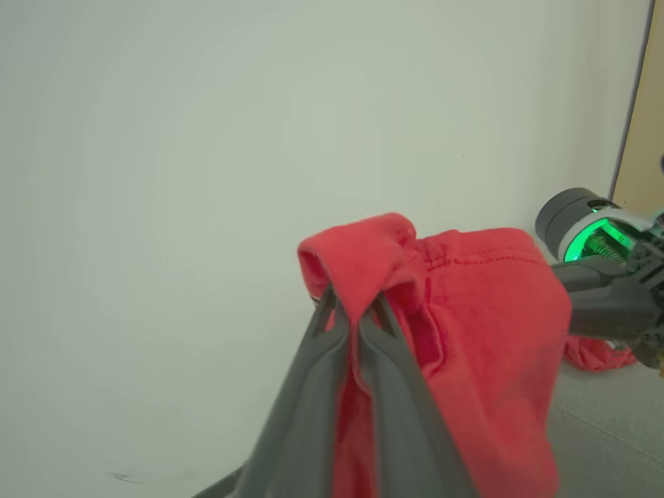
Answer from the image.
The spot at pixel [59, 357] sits 43.4 cm from the camera.
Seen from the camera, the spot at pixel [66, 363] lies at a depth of 44.0 cm.
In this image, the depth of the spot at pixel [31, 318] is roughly 40.6 cm.
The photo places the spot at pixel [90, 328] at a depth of 44.5 cm.
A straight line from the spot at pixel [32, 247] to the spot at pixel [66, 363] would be 15.7 cm long.
